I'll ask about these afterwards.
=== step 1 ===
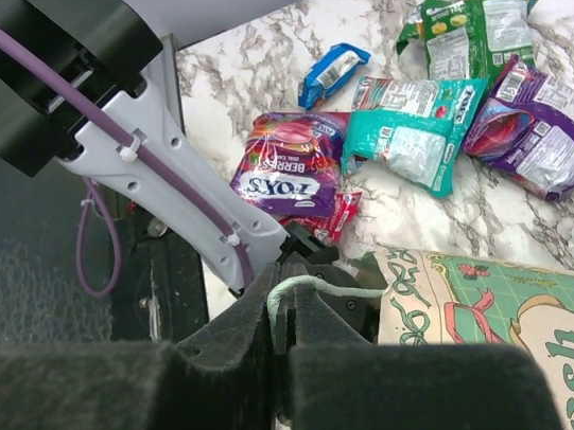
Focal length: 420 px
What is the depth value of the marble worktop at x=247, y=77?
63.8 cm.
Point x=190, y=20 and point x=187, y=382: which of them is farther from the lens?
Point x=190, y=20.
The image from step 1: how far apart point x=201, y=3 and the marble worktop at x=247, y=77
17.3 cm.
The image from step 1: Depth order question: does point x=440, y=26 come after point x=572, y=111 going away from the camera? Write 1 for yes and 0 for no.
1
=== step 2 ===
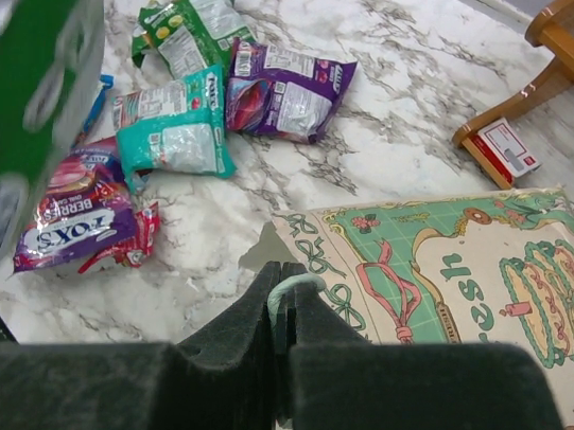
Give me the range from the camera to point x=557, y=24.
33.9 cm.
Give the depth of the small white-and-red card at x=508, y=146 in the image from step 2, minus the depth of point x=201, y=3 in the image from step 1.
-24.5 cm.
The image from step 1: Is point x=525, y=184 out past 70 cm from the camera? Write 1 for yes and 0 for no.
0
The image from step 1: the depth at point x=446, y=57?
47.8 cm.
